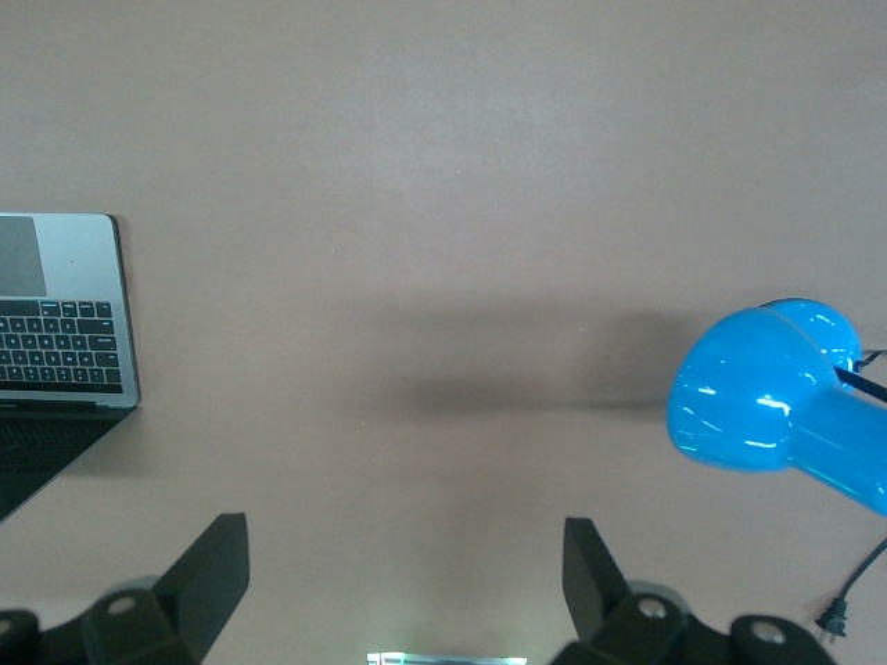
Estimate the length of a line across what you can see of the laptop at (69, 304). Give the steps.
Actual size ~ 25.0 cm
Edges: (69, 214), (69, 463)
Apparent size = 463 - 214 = 249 px
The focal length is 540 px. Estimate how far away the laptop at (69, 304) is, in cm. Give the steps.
Distance = focal length * actual size / apparent size = 540 * 25.0 / 249 = 54.2 cm
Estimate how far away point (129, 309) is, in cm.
57.3
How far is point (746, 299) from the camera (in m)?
0.54
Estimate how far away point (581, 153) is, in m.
0.51
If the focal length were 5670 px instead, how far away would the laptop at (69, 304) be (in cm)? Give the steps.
Distance = focal length * actual size / apparent size = 5670 * 25.0 / 249 = 569.3 cm
